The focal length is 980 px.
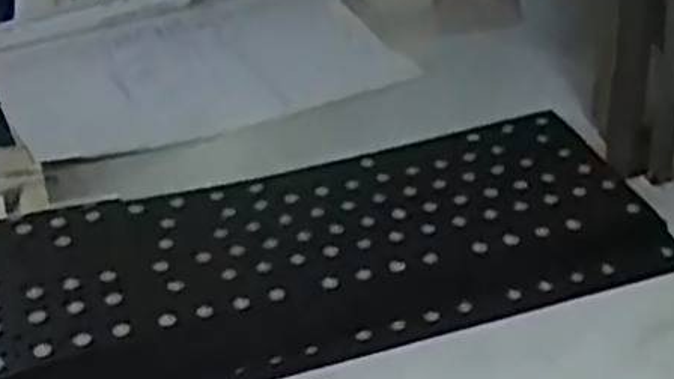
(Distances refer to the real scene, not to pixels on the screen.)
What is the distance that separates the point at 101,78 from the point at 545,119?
36.8 centimetres

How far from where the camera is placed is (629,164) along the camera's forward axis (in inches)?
25.86

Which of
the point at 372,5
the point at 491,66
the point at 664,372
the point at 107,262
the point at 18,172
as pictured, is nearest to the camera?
the point at 664,372

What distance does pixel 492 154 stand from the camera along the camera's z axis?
0.617m

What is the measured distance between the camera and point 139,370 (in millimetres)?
465

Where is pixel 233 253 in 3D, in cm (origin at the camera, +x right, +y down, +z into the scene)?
(-5.6, 3.5, 53.7)

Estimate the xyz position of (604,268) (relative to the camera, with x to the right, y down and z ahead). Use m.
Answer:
(0.147, 0.043, 0.542)

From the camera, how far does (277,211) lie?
573mm

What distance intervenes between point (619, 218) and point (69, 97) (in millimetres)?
476

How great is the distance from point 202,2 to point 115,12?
7.5 cm

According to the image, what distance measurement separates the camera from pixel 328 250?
1.766 ft

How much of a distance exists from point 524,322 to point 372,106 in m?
0.259

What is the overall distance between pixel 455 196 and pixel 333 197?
7.2 cm

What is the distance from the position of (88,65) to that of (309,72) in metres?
0.182

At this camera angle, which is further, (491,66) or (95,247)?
(491,66)

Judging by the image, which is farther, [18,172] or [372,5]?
[372,5]

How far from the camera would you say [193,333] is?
0.486 metres

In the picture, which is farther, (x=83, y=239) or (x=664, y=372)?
(x=83, y=239)

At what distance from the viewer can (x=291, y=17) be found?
0.838 m

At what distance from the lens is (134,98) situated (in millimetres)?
796

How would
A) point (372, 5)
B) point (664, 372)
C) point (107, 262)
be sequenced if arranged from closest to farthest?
point (664, 372) → point (107, 262) → point (372, 5)

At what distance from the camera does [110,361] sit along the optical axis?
46.6cm

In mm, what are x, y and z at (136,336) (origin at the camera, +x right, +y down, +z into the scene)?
(-99, 72, 480)
